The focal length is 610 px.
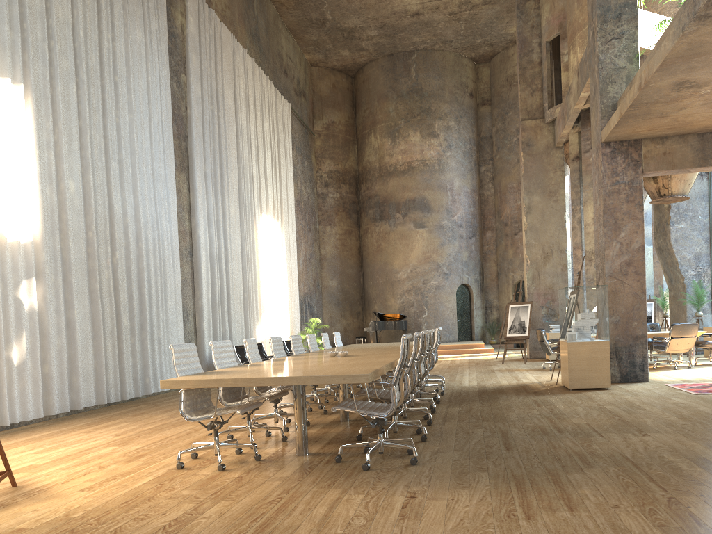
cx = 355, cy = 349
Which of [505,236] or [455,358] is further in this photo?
[505,236]

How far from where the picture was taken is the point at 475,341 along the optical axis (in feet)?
77.0

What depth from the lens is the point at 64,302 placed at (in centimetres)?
876

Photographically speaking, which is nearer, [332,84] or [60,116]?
[60,116]

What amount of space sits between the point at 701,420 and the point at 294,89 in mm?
19392

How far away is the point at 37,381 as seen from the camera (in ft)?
26.4

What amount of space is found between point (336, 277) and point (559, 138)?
11.3m

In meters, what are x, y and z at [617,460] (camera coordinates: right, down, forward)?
(1.97, 0.84, 4.60)

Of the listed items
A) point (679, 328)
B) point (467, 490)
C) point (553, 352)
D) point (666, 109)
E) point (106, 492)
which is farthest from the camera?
point (553, 352)

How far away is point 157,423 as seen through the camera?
7.67m

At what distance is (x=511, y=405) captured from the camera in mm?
7905

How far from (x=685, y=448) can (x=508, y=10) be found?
2016 cm

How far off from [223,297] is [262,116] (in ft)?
21.3

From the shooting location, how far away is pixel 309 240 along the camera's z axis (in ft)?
75.3

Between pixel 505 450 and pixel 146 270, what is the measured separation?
8.02 meters

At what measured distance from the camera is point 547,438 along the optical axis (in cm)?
558

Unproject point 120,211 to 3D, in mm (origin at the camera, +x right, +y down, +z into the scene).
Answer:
(-3913, -2293, 10159)

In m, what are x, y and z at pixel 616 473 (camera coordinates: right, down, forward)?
(1.81, 0.86, 4.24)

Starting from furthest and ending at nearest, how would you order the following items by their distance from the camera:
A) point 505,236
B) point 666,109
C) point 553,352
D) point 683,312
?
point 505,236 → point 683,312 → point 553,352 → point 666,109

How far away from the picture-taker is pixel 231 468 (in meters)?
4.92

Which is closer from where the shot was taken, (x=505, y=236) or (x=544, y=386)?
(x=544, y=386)

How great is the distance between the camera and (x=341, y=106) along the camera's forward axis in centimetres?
2499

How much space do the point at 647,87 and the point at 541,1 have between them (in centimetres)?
1079
